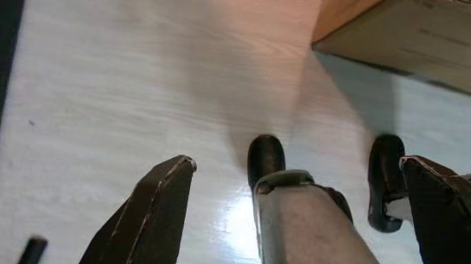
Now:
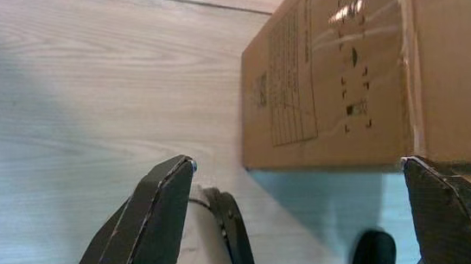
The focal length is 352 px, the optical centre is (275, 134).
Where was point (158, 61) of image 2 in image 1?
out of view
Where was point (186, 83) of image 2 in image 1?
[298, 1]
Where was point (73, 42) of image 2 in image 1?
out of view
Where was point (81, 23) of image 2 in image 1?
out of view
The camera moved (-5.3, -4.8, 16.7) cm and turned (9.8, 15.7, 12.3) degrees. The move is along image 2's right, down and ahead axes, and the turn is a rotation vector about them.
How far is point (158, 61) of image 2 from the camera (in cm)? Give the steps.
In image 1: out of view, so can't triangulate
Depth by eye ≈ 49.2 cm
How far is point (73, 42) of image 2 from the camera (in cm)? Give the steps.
In image 1: out of view, so can't triangulate
Depth by eye ≈ 46.0 cm
